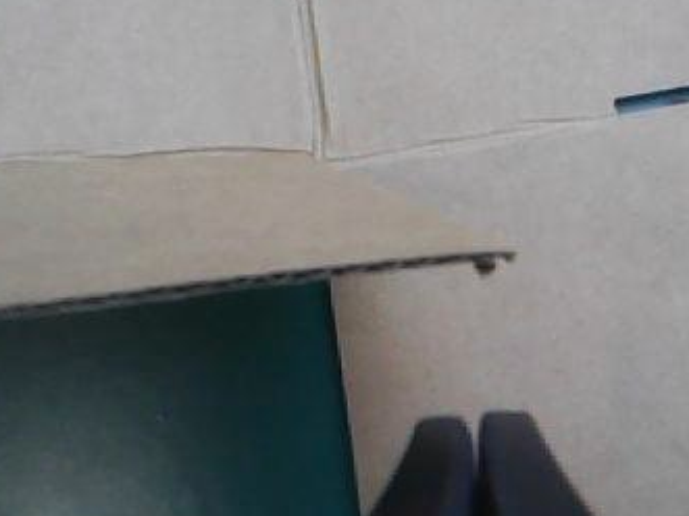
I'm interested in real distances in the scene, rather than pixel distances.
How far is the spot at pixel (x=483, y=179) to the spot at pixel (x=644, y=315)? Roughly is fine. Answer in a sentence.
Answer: That's roughly 4 cm.
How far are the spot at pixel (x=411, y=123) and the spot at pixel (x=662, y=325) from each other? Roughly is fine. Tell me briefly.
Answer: Roughly 6 cm in a straight line.
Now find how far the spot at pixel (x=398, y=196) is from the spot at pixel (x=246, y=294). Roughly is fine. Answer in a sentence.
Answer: They're about 4 cm apart.
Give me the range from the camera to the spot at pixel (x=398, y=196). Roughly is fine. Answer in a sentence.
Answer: That's 20 cm.
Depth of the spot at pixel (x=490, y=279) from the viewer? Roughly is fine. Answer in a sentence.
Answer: It's 20 cm away.
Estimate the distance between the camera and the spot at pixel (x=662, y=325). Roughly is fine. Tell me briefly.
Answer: Roughly 19 cm from the viewpoint.
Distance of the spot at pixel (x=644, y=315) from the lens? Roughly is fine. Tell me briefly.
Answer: 19 cm or so.
